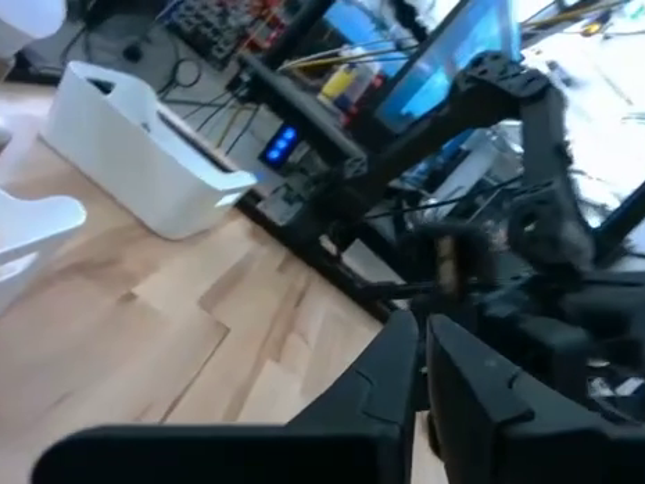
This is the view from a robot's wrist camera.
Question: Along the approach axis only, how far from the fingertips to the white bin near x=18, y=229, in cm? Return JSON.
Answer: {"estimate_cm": 16.4}

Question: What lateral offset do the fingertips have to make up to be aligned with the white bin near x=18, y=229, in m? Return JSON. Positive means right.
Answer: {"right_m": -0.233}

